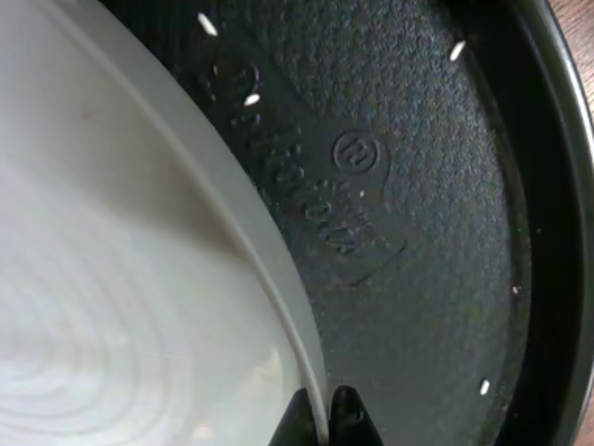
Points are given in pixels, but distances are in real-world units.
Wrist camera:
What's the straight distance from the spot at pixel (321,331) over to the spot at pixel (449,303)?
About 4.5 centimetres.
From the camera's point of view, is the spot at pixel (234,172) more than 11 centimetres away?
Yes.
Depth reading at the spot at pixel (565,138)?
About 14.3 centimetres.
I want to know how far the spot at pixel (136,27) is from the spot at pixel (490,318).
About 14.5 centimetres.
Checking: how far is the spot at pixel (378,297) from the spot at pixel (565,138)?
About 7.6 centimetres.
